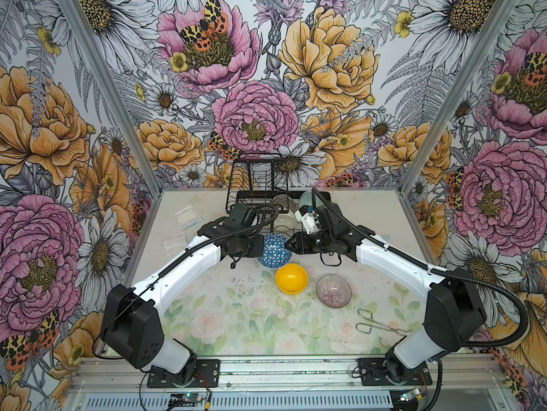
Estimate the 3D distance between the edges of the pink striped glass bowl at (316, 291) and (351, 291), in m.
0.12
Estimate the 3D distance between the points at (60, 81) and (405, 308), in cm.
124.0
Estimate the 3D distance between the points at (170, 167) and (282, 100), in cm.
59.0
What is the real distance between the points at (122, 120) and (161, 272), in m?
0.75
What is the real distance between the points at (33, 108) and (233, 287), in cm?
74.0
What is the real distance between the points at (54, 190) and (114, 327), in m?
0.46
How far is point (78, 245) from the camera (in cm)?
76.7
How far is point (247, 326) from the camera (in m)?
0.84
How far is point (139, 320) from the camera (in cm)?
41.5
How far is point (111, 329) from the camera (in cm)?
44.8
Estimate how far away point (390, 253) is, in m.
0.55
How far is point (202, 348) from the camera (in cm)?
80.2
